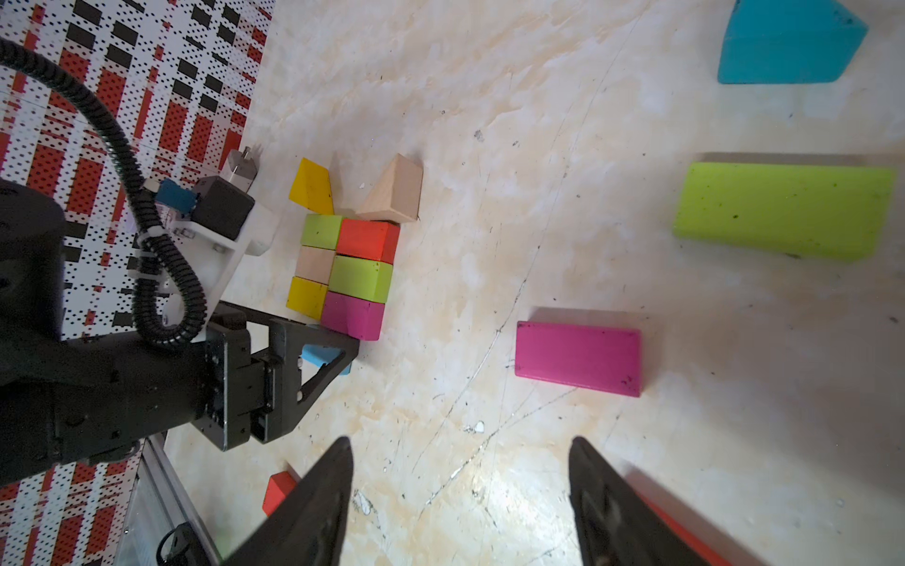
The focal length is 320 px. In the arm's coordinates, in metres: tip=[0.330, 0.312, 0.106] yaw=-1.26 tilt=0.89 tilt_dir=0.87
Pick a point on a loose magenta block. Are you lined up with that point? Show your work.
Loose magenta block: pixel (577, 359)
Going straight down, the gripper lands at: (553, 419)
Error right in the image ≈ 0.019 m
Error up in the image ≈ 0.030 m
Image right, in the arm's axes = (cos(yaw), sin(yaw)) = (cos(-1.26), sin(-1.26)) = (0.306, -0.952)
Image up, in the arm's axes = (-sin(yaw), cos(yaw)) = (0.952, 0.306)
Move = error right · image right + error up · image up = 0.019 · (0.306, -0.952) + 0.030 · (0.952, 0.306) = (0.034, -0.009) m
Goal = tip + move = (0.330, 0.312) + (0.034, -0.009) = (0.364, 0.303) m
Distance to move = √(0.034² + (-0.009)²) = 0.035 m
Lined up (within 0.02 m)? 0.035 ≥ 0.02, so no
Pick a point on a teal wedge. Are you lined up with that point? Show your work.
Teal wedge: pixel (788, 41)
Going straight down, the gripper lands at: (553, 419)
Error right in the image ≈ 0.110 m
Error up in the image ≈ 0.141 m
Image right, in the arm's axes = (cos(yaw), sin(yaw)) = (cos(-1.26), sin(-1.26)) = (0.306, -0.952)
Image up, in the arm's axes = (-sin(yaw), cos(yaw)) = (0.952, 0.306)
Move = error right · image right + error up · image up = 0.110 · (0.306, -0.952) + 0.141 · (0.952, 0.306) = (0.168, -0.062) m
Goal = tip + move = (0.330, 0.312) + (0.168, -0.062) = (0.498, 0.250) m
Distance to move = √(0.168² + (-0.062)²) = 0.179 m
Lined up (within 0.02 m)? 0.179 ≥ 0.02, so no
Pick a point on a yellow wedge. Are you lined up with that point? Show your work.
Yellow wedge: pixel (311, 187)
Going straight down, the gripper lands at: (553, 419)
Error right in the image ≈ -0.213 m
Error up in the image ≈ 0.182 m
Image right, in the arm's axes = (cos(yaw), sin(yaw)) = (cos(-1.26), sin(-1.26)) = (0.306, -0.952)
Image up, in the arm's axes = (-sin(yaw), cos(yaw)) = (0.952, 0.306)
Move = error right · image right + error up · image up = -0.213 · (0.306, -0.952) + 0.182 · (0.952, 0.306) = (0.108, 0.258) m
Goal = tip + move = (0.330, 0.312) + (0.108, 0.258) = (0.438, 0.570) m
Distance to move = √(0.108² + 0.258²) = 0.280 m
Lined up (within 0.02 m)? 0.280 ≥ 0.02, so no
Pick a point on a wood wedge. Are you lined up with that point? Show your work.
Wood wedge: pixel (394, 190)
Going straight down, the gripper lands at: (553, 419)
Error right in the image ≈ -0.096 m
Error up in the image ≈ 0.141 m
Image right, in the arm's axes = (cos(yaw), sin(yaw)) = (cos(-1.26), sin(-1.26)) = (0.306, -0.952)
Image up, in the arm's axes = (-sin(yaw), cos(yaw)) = (0.952, 0.306)
Move = error right · image right + error up · image up = -0.096 · (0.306, -0.952) + 0.141 · (0.952, 0.306) = (0.105, 0.135) m
Goal = tip + move = (0.330, 0.312) + (0.105, 0.135) = (0.435, 0.447) m
Distance to move = √(0.105² + 0.135²) = 0.171 m
Lined up (within 0.02 m)? 0.171 ≥ 0.02, so no
